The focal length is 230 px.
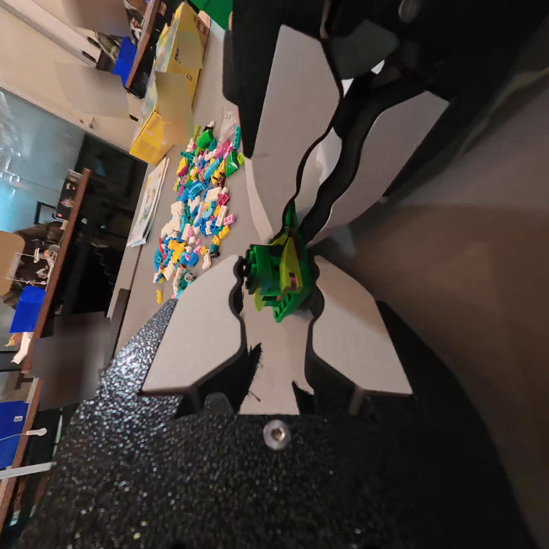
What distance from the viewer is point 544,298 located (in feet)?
0.27

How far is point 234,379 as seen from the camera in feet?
0.24

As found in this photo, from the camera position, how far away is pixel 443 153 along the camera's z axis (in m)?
0.12

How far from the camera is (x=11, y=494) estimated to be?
4.302 ft

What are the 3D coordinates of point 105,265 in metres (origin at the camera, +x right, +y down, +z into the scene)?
(-1.092, -0.057, 1.492)

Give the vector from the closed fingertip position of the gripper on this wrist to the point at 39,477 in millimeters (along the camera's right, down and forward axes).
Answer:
(-1362, 1184, 1190)

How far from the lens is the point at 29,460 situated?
1.30m

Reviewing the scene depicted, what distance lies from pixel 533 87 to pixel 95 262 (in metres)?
1.86

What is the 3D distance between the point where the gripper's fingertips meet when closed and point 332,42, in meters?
0.10

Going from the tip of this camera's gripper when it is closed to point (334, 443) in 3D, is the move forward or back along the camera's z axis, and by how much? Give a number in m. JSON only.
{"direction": "back", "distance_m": 0.096}

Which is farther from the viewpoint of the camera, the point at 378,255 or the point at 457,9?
the point at 378,255

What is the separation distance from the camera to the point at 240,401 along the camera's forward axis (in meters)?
0.18

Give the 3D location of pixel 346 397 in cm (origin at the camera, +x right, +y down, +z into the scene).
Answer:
(2.0, 3.5, 6.5)

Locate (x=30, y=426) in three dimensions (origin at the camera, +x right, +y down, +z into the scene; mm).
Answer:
(-1319, 822, 1246)

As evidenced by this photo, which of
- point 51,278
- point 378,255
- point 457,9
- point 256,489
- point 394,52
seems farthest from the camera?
point 51,278

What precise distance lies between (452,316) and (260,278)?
0.09 meters

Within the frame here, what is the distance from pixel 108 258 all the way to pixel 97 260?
0.200 ft

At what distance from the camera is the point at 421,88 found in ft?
0.27

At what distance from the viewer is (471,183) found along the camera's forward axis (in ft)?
0.35

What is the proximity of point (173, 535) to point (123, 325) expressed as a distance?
528 millimetres

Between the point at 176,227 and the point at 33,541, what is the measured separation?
35.5 cm

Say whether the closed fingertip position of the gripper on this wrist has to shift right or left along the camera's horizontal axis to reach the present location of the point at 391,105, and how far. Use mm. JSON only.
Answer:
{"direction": "right", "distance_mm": 42}

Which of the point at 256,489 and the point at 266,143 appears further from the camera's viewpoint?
the point at 266,143

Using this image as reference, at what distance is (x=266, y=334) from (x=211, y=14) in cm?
49.9

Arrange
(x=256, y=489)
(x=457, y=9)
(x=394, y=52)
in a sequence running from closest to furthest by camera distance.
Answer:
(x=256, y=489), (x=457, y=9), (x=394, y=52)

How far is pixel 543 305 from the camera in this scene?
0.270ft
